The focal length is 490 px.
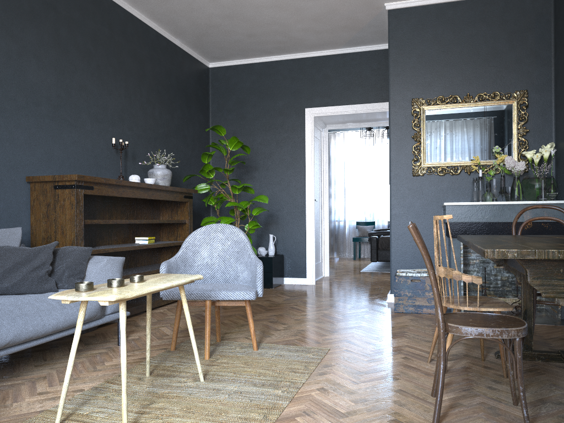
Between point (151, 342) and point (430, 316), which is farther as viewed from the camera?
point (430, 316)

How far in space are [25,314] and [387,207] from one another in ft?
29.0

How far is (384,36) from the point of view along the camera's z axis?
19.0ft

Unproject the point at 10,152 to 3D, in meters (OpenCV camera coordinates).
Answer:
(-1.95, -0.48, 3.51)

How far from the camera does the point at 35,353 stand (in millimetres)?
3075

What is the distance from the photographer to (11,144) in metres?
3.52

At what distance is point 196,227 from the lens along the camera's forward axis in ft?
20.7

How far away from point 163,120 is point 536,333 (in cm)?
425

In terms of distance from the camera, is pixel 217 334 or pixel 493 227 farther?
pixel 493 227

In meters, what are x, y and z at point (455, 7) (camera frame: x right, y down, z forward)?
(1.68, -2.05, 4.75)

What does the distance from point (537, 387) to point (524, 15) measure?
3644mm

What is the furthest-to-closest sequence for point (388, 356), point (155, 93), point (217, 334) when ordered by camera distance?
point (155, 93) → point (217, 334) → point (388, 356)

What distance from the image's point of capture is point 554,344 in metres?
3.20

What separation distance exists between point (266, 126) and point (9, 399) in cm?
481

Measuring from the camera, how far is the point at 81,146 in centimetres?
423

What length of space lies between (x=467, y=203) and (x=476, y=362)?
1.69m

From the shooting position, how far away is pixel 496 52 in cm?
464

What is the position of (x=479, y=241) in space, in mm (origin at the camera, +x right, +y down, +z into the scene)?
(897, 101, 2218)

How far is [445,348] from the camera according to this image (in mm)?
1985

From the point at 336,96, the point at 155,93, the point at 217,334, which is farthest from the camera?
the point at 336,96

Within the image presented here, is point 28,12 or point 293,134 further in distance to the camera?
point 293,134

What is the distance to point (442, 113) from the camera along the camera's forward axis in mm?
4763

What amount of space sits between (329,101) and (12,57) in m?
3.75
